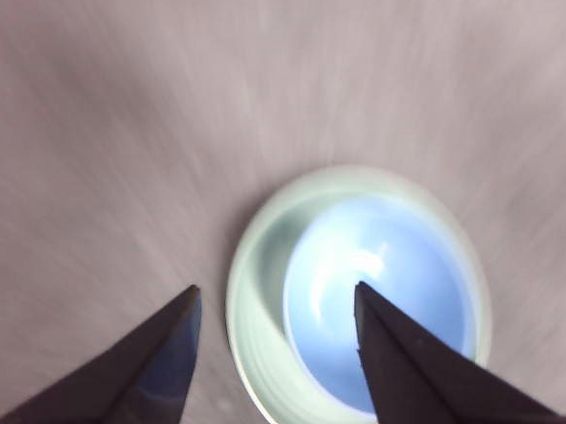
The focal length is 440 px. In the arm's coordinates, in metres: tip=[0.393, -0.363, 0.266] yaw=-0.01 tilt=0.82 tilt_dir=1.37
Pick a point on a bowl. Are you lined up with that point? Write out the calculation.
Bowl: at (415, 270)
Where the gripper would land if lowered straight down: (218, 361)
Offset right in the image ~ 0.151 m
Offset up in the image ~ 0.068 m
Image right, in the arm's axes = (cos(yaw), sin(yaw)) = (cos(-0.01), sin(-0.01)) = (1.000, -0.010)
Image up, in the arm's axes = (-sin(yaw), cos(yaw)) = (0.010, 1.000)
Move = offset right * image right + offset up * image up = 0.151 * (1.000, -0.010) + 0.068 * (0.010, 1.000) = (0.152, 0.066) m
Target = tip + move = (0.393, -0.363) + (0.152, 0.066) = (0.545, -0.297) m
Length of the move = sqrt(0.152**2 + 0.066**2) = 0.166 m
Lined up (within 0.02 m)? 0.166 >= 0.02, so no
